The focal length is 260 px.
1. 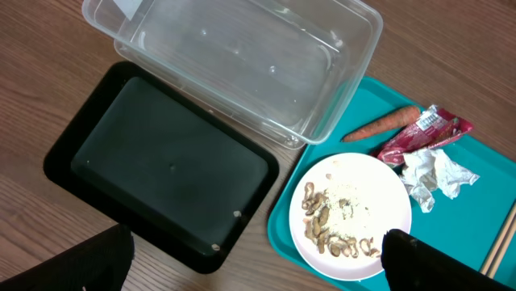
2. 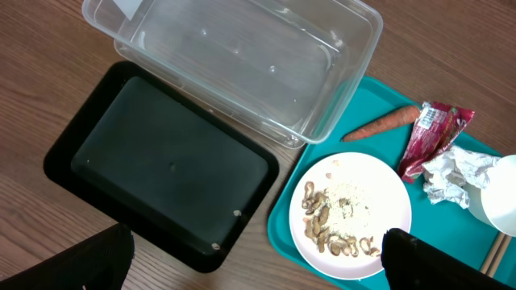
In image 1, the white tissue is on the right.
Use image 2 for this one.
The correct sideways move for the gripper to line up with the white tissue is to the right.
